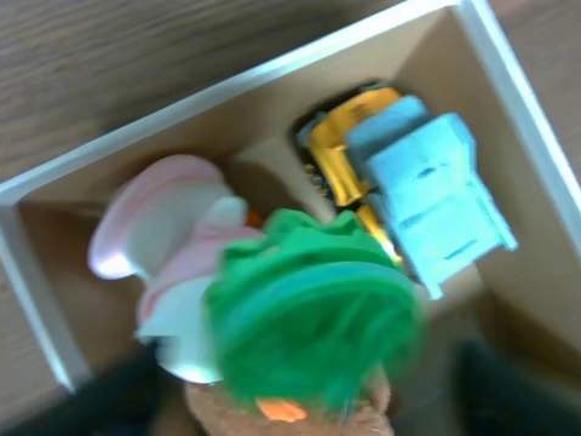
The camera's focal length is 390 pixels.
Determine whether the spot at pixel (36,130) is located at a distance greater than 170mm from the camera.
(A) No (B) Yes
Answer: B
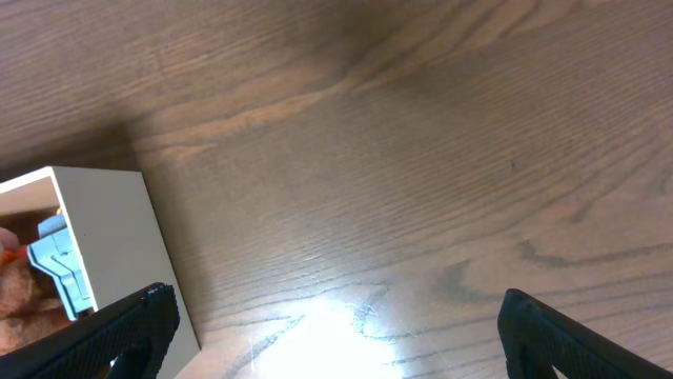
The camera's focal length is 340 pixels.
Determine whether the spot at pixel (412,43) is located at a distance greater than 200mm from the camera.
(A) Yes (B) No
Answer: A
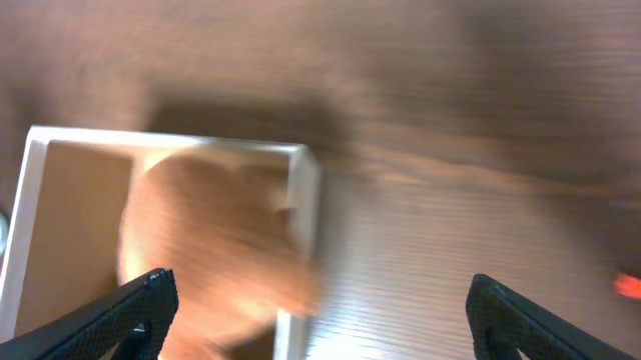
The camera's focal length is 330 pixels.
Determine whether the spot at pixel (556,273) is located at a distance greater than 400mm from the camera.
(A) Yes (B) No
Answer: B
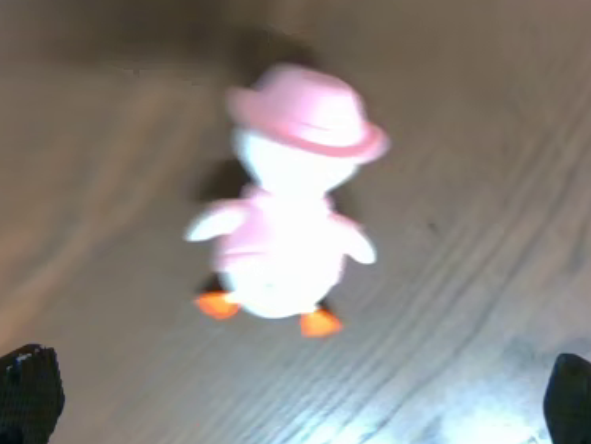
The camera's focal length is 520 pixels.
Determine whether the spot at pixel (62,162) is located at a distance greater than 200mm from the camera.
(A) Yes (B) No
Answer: A
